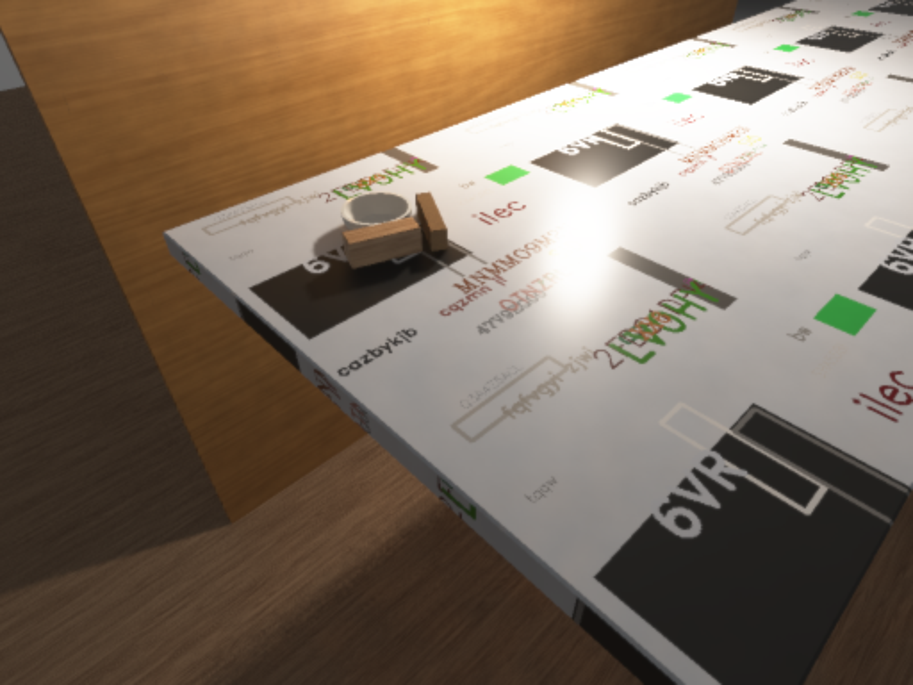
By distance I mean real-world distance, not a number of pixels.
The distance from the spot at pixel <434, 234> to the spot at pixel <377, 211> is 0.100 m.
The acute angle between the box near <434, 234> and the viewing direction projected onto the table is 13 degrees.
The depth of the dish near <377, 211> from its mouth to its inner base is 0.020 m.
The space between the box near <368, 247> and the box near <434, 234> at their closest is 0.009 m.
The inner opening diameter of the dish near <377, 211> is 0.065 m.
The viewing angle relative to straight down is 50 degrees.
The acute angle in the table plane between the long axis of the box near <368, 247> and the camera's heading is 67 degrees.
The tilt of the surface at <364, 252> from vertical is 0 degrees.
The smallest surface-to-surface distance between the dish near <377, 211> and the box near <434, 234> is 0.008 m.
